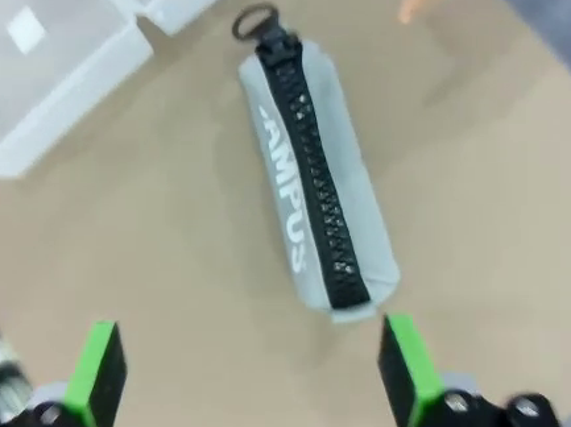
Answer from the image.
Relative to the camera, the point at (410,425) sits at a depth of 105 millimetres.
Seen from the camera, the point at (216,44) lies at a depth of 422 millimetres.
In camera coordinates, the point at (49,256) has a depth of 426 millimetres.
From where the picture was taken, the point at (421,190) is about 392 millimetres away.
